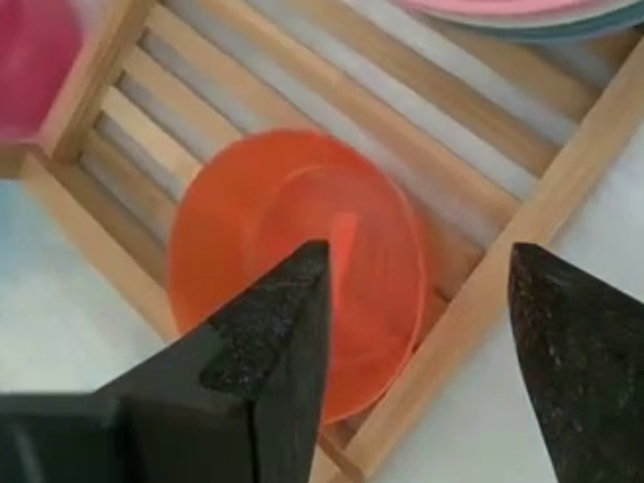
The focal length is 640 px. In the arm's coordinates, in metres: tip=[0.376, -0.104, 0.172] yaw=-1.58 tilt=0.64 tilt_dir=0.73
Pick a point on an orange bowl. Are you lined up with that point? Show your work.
Orange bowl: pixel (248, 226)
Going straight down, the gripper lands at: (572, 242)
Gap right in the image ≈ -0.149 m
Gap up in the image ≈ 0.005 m
Image right, in the arm's axes = (cos(yaw), sin(yaw)) = (cos(-1.58), sin(-1.58)) = (-0.009, -1.000)
Image up, in the arm's axes = (-sin(yaw), cos(yaw)) = (1.000, -0.009)
Move = gap right × image right + gap up × image up = -0.149 × (-0.009, -1.000) + 0.005 × (1.000, -0.009) = (0.006, 0.149) m
Goal = tip + move = (0.376, -0.104) + (0.006, 0.149) = (0.382, 0.045) m
Distance to move = √(0.006² + 0.149²) = 0.149 m
Lined up (within 0.02 m)? 0.149 ≥ 0.02, so no
